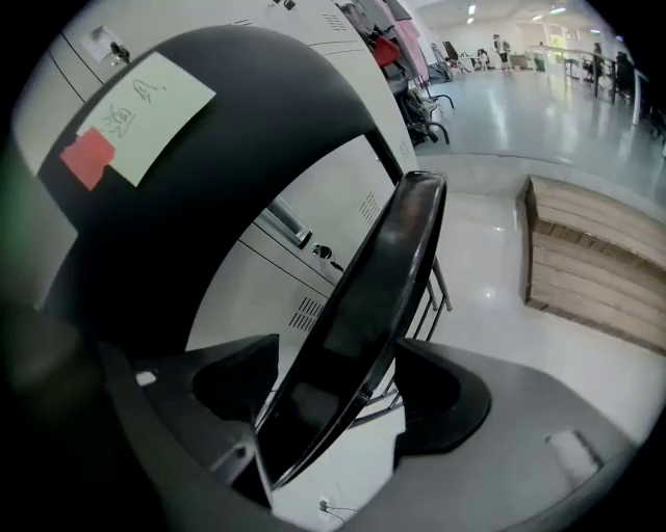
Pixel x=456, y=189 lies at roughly 91.6 centimetres from the camera.
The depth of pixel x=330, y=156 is 25.6 centimetres.
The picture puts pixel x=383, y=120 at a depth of 33.0 centimetres.
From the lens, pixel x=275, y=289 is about 24.1 centimetres away.
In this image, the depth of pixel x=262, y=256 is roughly 21.7 centimetres.
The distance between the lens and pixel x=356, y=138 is 28.7 centimetres.
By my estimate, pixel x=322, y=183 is 25.9 centimetres from the camera.
